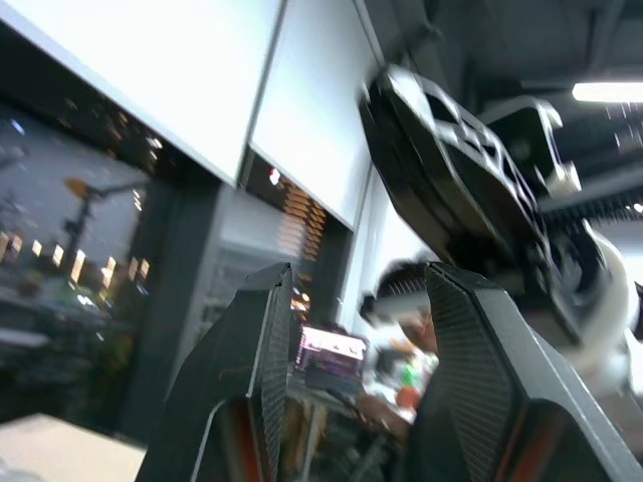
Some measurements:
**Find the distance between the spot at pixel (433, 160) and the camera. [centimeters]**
9.9 cm

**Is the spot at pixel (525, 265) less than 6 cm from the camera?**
no

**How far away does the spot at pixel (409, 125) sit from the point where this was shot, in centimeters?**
9.6 cm

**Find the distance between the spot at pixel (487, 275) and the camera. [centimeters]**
12.0 cm

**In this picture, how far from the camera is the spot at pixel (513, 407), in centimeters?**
6.4 cm

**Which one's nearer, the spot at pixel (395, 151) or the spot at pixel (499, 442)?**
the spot at pixel (499, 442)

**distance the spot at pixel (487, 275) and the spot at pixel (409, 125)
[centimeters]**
5.4 cm

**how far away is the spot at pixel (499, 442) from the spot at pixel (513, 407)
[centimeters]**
0.8 cm

